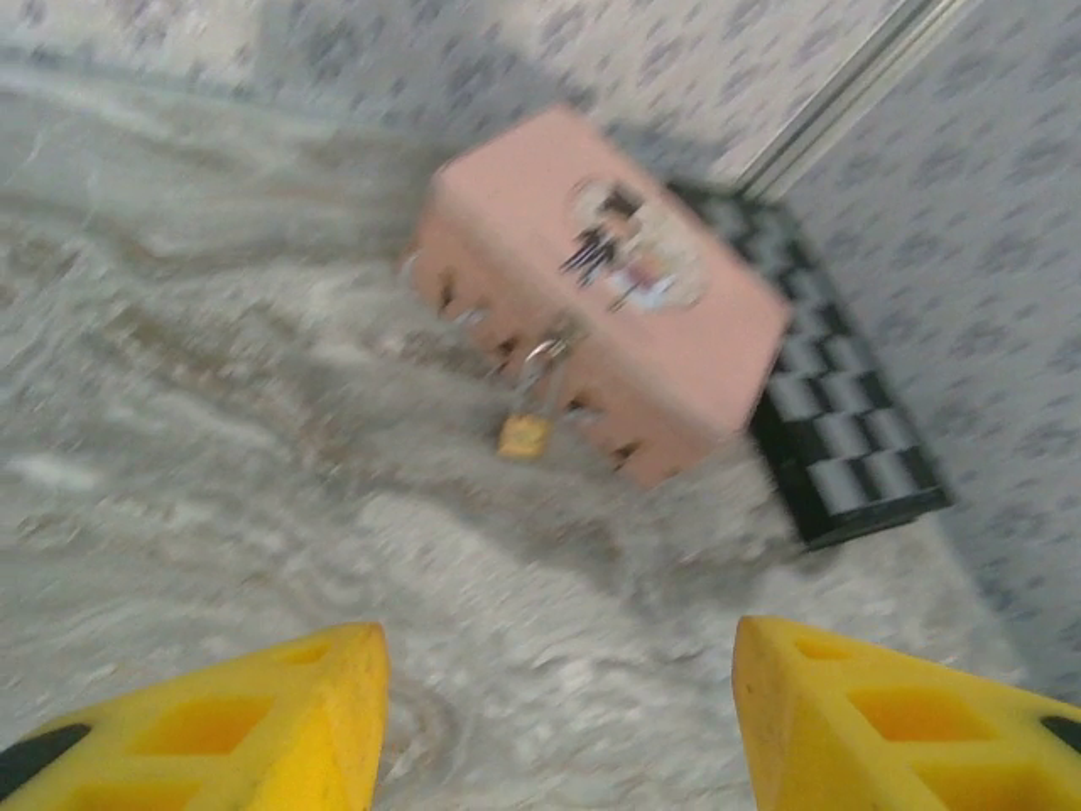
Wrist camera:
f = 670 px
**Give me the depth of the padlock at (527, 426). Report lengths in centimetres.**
I'd say 41.3 centimetres.

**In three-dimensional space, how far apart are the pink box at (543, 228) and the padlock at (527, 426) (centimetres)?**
Around 12.3 centimetres.

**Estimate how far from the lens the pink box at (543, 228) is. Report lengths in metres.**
The depth is 0.413 metres.

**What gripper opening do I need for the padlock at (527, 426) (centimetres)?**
Around 2.9 centimetres, I'd say.

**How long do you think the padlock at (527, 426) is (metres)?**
About 0.078 metres, I think.

